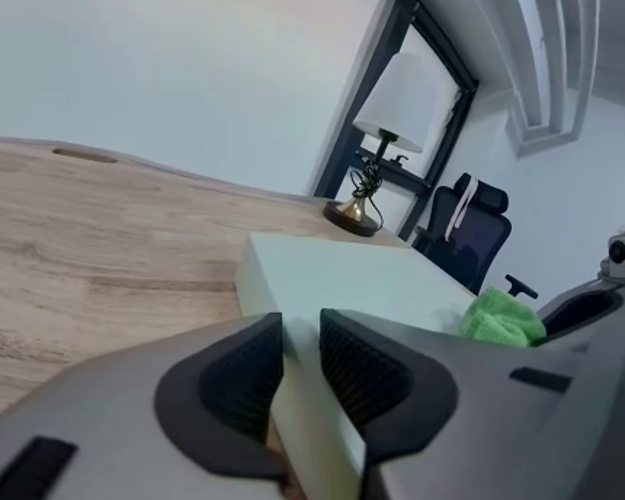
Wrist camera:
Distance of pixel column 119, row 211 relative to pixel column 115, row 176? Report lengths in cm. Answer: 10.6 cm
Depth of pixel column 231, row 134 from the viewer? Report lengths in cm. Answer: 68.9 cm
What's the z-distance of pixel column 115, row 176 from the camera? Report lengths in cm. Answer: 24.2 cm
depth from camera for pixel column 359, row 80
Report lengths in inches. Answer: 30.0 in
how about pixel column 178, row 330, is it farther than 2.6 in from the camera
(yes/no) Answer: Yes
